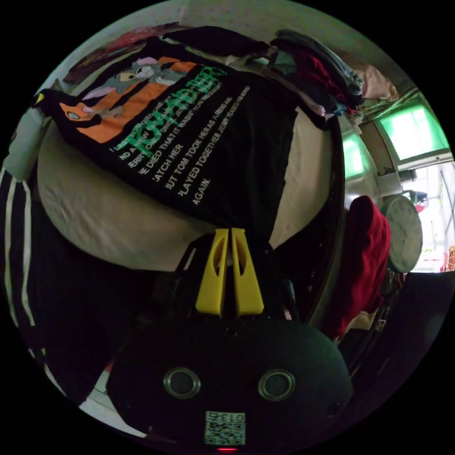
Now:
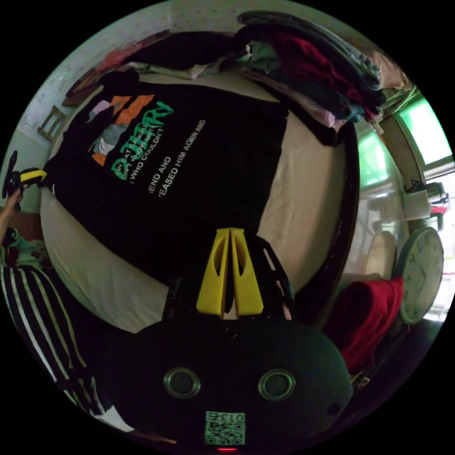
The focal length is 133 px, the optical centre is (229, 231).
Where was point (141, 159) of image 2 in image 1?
[207, 94]
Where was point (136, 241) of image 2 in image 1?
[205, 137]
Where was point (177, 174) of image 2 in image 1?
[238, 108]
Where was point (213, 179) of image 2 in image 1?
[262, 119]
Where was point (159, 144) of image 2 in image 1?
[221, 91]
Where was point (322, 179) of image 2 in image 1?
[318, 142]
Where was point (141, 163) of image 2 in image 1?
[208, 96]
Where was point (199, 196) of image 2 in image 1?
[255, 124]
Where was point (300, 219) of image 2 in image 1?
[310, 158]
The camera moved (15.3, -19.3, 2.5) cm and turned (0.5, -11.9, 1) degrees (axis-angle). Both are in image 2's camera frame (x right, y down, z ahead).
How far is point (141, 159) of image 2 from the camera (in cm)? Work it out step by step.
Match in image 1: (207, 94)
Lens distortion: too large to triangulate
Depth by eye ~ 19.9 cm
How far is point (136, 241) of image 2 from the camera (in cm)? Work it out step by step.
Match in image 1: (205, 137)
Lens distortion: too large to triangulate
Depth by eye ~ 19.3 cm
